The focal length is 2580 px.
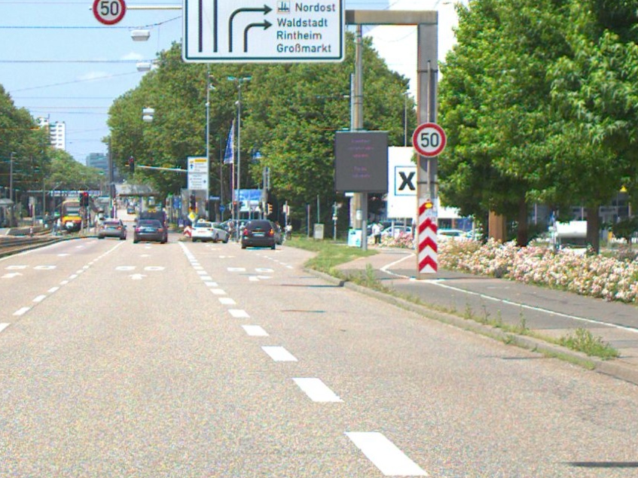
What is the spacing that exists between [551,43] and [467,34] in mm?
2213

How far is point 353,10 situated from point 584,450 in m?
40.8

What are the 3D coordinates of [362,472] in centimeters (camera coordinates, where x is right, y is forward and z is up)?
(24, 1419, -127)

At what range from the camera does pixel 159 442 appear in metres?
15.7

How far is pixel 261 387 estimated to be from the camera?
20549 millimetres

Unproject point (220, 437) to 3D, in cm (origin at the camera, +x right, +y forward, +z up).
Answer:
(-61, 1610, -124)

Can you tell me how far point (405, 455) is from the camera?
1514 centimetres

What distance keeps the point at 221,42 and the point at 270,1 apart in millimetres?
1377

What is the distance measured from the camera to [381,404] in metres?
19.4

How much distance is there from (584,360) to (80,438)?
422 inches

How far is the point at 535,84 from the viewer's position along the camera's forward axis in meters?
54.3

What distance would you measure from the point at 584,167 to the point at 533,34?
2980 mm

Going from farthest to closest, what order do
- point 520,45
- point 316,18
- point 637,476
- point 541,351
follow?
1. point 520,45
2. point 316,18
3. point 541,351
4. point 637,476

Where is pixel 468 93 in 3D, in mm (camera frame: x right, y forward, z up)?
(3760, 65459, 3632)

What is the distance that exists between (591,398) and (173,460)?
633 cm

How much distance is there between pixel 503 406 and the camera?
63.3 ft

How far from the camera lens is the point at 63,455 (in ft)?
48.4

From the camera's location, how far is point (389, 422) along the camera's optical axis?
17.4 meters

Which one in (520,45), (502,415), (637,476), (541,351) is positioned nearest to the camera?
(637,476)

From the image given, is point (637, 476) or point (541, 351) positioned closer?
point (637, 476)

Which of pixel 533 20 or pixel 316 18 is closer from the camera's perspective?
pixel 316 18

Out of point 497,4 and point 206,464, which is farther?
point 497,4

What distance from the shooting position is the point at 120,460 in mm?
14601
